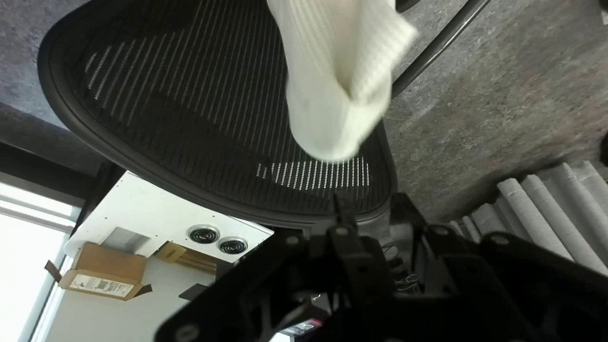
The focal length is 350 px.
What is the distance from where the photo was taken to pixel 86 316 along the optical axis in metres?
1.300

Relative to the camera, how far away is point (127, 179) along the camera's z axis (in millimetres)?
1070

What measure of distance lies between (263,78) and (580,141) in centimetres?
198.3

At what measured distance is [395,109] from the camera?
1.552 meters

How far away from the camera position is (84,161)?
1.501m

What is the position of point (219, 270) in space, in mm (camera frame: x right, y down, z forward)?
(-384, 436, 1554)

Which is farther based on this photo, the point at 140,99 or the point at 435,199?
the point at 435,199

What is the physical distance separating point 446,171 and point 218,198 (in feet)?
5.578

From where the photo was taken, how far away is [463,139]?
68.49 inches

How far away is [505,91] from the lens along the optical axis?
154.2 cm

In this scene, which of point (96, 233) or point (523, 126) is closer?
point (96, 233)

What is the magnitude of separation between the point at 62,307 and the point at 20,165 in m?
0.601

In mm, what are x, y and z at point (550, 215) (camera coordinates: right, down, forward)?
(1229, 217, 1751)

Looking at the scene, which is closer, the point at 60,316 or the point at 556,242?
the point at 60,316

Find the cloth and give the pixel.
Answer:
(332, 109)

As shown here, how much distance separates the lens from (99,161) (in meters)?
1.515

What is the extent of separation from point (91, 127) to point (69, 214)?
134.9 cm

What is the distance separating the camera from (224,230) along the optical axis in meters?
1.334
